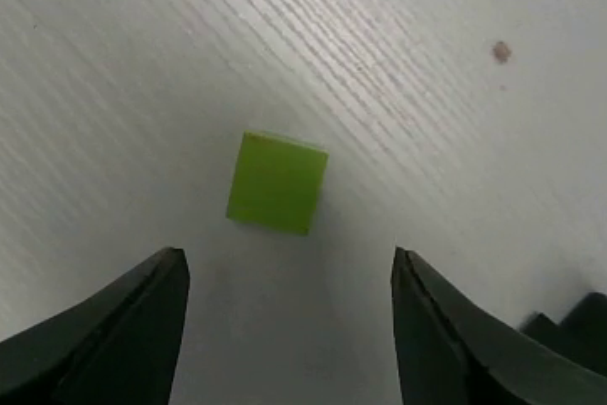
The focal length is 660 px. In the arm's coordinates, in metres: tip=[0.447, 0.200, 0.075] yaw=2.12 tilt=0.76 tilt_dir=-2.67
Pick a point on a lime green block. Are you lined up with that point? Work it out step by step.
Lime green block: pixel (279, 170)
Where the gripper would land if lowered straight down: (284, 237)
Gap right in the image: about -0.002 m
Gap up in the image: about 0.019 m
Image right, in the arm's axes = (cos(yaw), sin(yaw)) = (cos(2.12), sin(2.12)) = (-0.522, 0.853)
Image up, in the arm's axes = (-sin(yaw), cos(yaw)) = (-0.853, -0.522)
Move = gap right * image right + gap up * image up = -0.002 * (-0.522, 0.853) + 0.019 * (-0.853, -0.522) = (-0.015, -0.012) m
Target = tip + move = (0.447, 0.200) + (-0.015, -0.012) = (0.432, 0.188) m
Length of the move = sqrt((-0.015)^2 + (-0.012)^2) = 0.019 m
Lined up (within 0.02 m)? 0.019 < 0.02, so yes
